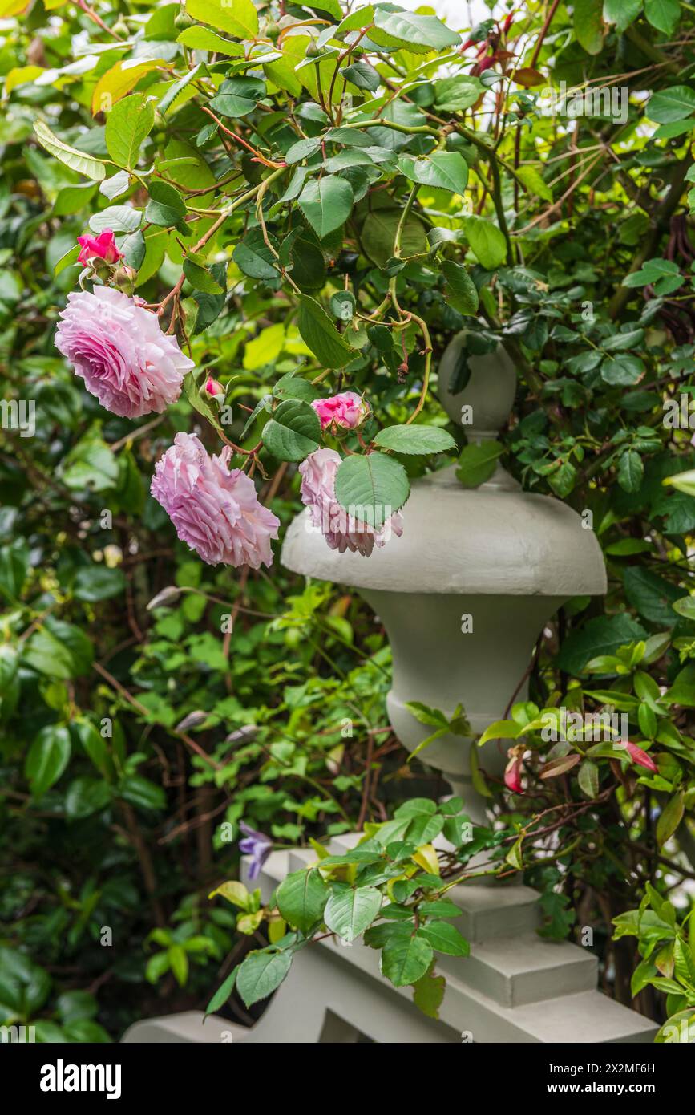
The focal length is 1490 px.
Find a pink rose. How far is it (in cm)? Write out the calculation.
Pixel: (213, 505)
Opposite edges: (166, 451), (265, 565)
Size in the image = sqrt((265 - 166)**2 + (565 - 451)**2) = 151 px
True size ~ 10.3 cm
Distance from the camera = focal length * true size / size in the image = 1490 * 10.3 / 151 = 101.6 cm
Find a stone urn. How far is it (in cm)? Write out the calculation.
Pixel: (462, 581)
Opposite edges: (466, 808), (499, 346)
Size in the image = sqrt((499 - 466)**2 + (808 - 346)**2) = 463 px
True size ~ 38.9 cm
Distance from the camera = focal length * true size / size in the image = 1490 * 38.9 / 463 = 125.2 cm
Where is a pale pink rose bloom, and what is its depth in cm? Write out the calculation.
Pixel: (120, 352)
Opposite edges: (68, 296), (169, 403)
Size in the image = sqrt((169 - 68)**2 + (403 - 296)**2) = 147 px
True size ~ 9.8 cm
Distance from the camera = focal length * true size / size in the image = 1490 * 9.8 / 147 = 99.3 cm
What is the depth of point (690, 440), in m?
1.32
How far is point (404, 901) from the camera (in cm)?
118.2
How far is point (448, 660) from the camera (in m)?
1.30
